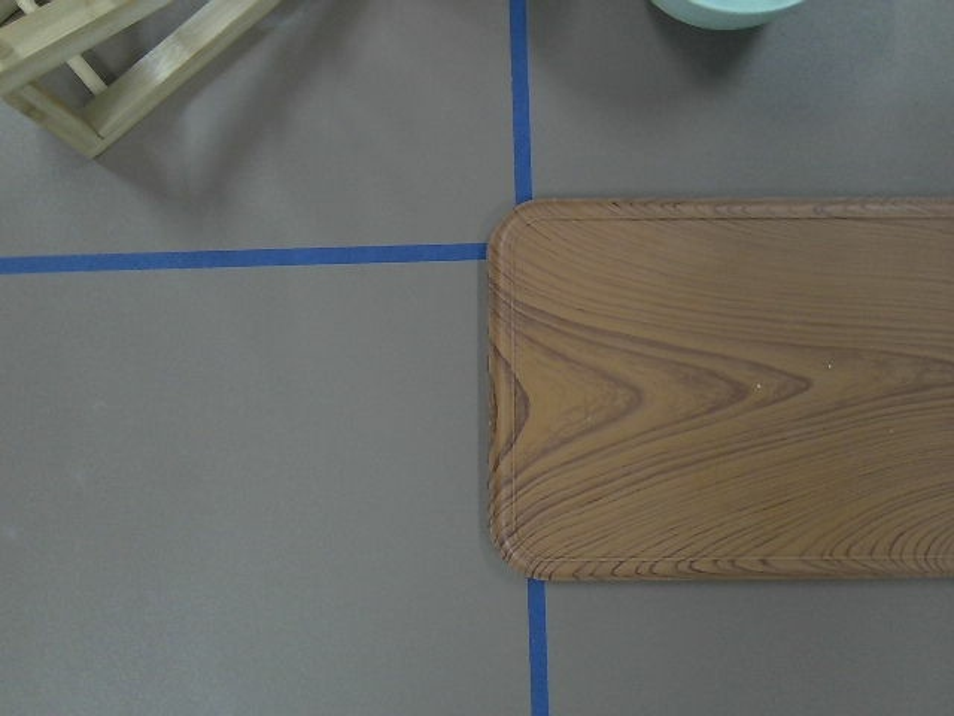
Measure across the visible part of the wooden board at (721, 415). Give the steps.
Real span ≈ 21.3 cm
Endpoints: (721, 202), (721, 576)
Span in pixels = 576 - 202 = 374 px
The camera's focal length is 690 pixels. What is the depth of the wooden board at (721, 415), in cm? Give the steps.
Depth = focal length * real span / span in pixels = 690 * 21.3 / 374 = 39.3 cm
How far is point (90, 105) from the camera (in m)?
0.397
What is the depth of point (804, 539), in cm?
39.0
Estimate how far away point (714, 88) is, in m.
0.414
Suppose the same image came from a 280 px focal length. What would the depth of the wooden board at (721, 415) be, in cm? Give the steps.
Depth = focal length * real span / span in pixels = 280 * 21.3 / 374 = 15.9 cm
